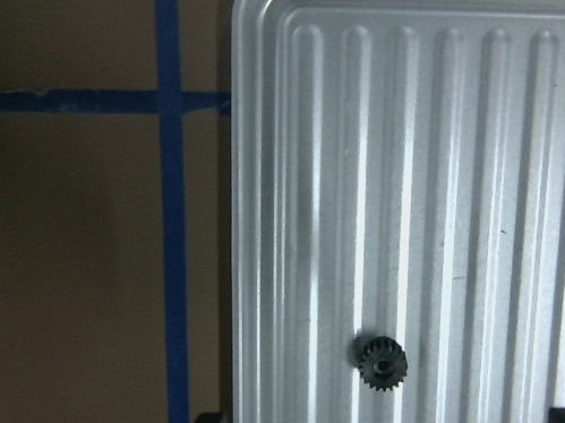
For the small black toothed bearing gear seen at column 382, row 363, is its width over 0.01 meters? yes
Give me the range from the camera to the small black toothed bearing gear seen at column 382, row 363. Tell me briefly. 0.237 meters or so.
Determine the distance from the small black toothed bearing gear seen at column 382, row 363 to the ribbed silver tray seen at column 470, row 150. Answer in a sentence. My estimate is 0.102 meters.
